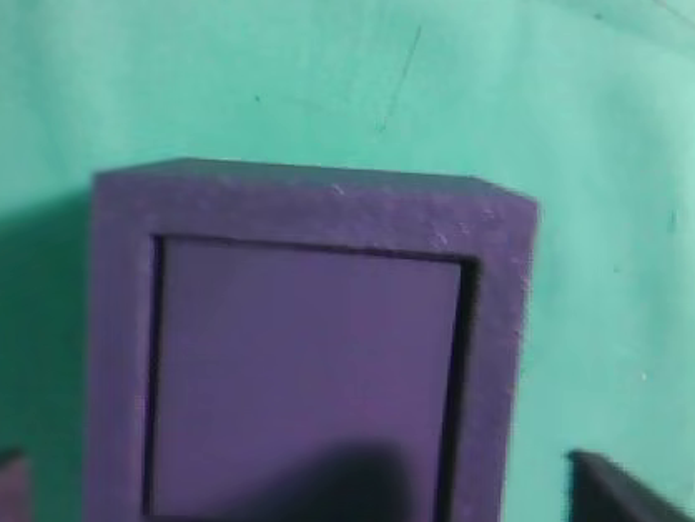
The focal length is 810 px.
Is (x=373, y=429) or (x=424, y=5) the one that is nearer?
(x=373, y=429)

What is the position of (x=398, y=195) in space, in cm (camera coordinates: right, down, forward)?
(0.9, -1.2, 14.8)

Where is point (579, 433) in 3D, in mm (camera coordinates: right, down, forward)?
(67, 50, 241)

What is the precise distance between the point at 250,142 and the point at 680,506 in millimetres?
163

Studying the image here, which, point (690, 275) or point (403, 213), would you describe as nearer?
point (403, 213)

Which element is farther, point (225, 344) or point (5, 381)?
point (5, 381)

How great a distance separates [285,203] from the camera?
149 mm

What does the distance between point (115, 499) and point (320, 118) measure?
0.379 feet

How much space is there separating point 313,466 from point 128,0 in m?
0.139

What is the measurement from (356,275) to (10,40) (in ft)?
0.445

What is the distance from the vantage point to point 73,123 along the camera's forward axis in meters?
0.227

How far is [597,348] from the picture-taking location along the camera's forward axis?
0.779 feet

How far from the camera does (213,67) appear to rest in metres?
0.224

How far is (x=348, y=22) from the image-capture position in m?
0.222

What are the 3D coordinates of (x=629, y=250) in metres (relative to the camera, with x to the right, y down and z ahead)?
(0.078, -0.003, 0.233)

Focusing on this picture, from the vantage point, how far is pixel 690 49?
225 mm

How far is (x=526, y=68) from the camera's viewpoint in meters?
0.226

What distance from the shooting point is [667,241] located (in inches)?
9.14

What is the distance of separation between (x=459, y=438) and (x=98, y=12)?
15.2 centimetres

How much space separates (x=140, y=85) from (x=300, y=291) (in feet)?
0.328

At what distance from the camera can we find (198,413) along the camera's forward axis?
0.530 ft
